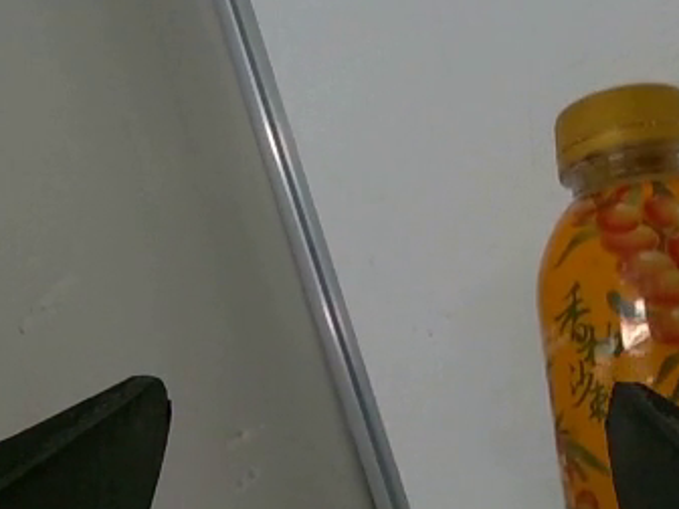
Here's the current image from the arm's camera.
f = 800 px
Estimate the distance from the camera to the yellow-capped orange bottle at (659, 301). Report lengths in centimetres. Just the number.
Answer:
18.7
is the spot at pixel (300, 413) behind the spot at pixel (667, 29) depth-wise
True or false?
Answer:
true
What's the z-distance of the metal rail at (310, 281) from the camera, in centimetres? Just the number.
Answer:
45.5
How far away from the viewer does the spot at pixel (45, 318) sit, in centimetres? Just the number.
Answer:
38.3
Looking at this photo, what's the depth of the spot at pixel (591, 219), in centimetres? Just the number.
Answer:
20.5
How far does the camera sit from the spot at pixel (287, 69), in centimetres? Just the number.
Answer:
37.0
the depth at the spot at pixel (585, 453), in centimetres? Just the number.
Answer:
19.5
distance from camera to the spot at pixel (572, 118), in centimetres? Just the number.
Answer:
22.1
